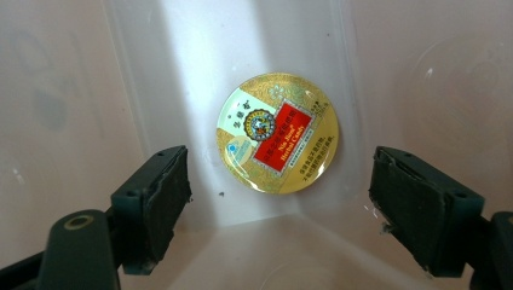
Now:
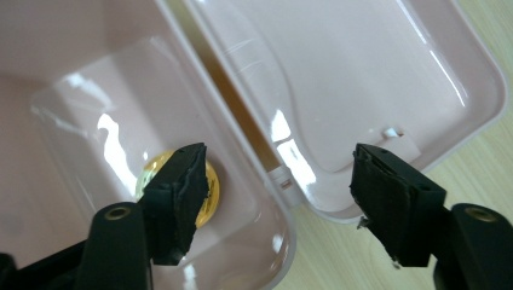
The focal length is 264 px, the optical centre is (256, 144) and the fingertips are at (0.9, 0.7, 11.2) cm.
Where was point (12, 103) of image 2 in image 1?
out of view
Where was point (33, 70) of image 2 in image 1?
out of view
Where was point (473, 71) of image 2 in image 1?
out of view
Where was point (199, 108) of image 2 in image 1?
[334, 24]
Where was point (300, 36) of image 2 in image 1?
out of view
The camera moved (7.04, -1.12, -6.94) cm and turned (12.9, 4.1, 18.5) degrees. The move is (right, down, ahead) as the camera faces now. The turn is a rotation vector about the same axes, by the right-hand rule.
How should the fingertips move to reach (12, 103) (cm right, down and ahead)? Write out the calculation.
In image 1: out of view, so can't triangulate
Depth by eye ≈ 22.0 cm
Right of the camera ≈ -20.5 cm
Down from the camera ≈ -3.5 cm
Offset = (right, down, depth) − fingertips = (-20.5, -3.5, 22.0) − (0.9, 0.7, 11.2) = (-21.4, -4.2, 10.8) cm
Would closing now pinch that exact spot? no
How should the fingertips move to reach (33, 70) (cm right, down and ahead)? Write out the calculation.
In image 1: out of view, so can't triangulate
Depth by eye ≈ 21.6 cm
Right of the camera ≈ -18.4 cm
Down from the camera ≈ -6.1 cm
Offset = (right, down, depth) − fingertips = (-18.4, -6.1, 21.6) − (0.9, 0.7, 11.2) = (-19.3, -6.8, 10.4) cm
Would closing now pinch that exact spot? no
